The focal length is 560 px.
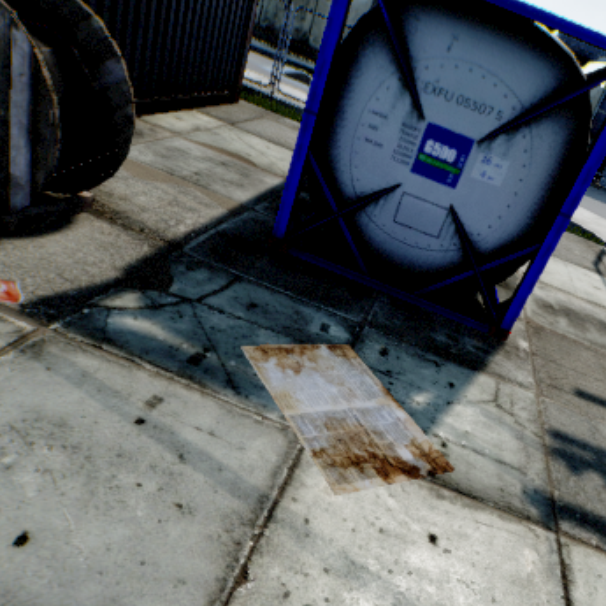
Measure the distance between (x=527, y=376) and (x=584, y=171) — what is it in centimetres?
210

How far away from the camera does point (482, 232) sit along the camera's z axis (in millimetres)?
6030

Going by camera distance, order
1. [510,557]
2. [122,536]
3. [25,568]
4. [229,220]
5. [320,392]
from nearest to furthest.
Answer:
[25,568] < [122,536] < [510,557] < [320,392] < [229,220]

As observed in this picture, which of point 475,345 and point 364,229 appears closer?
point 475,345

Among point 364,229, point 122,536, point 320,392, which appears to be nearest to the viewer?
point 122,536

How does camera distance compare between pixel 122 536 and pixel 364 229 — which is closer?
pixel 122 536

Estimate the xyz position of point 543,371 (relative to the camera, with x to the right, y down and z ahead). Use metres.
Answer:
(2.64, 0.75, 5.85)

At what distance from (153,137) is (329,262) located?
4.09m

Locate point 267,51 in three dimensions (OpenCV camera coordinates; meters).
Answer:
(-1.31, -10.53, 26.17)

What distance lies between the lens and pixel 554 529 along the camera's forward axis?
3.60 metres

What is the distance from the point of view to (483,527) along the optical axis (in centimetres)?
345

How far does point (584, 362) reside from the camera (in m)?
6.39

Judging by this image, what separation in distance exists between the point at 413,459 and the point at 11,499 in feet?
8.13

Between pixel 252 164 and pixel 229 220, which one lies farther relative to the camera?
pixel 252 164

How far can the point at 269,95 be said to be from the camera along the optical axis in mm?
16120

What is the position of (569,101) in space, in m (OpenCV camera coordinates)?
(2.60, -1.92, 5.49)

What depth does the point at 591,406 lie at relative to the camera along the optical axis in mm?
5425

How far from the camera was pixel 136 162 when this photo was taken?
26.0ft

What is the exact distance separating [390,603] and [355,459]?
1108mm

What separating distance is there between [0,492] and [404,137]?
15.5 feet

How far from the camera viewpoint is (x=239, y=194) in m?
8.06

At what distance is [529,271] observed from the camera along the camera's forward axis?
594 centimetres

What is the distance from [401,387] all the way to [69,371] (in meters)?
2.55
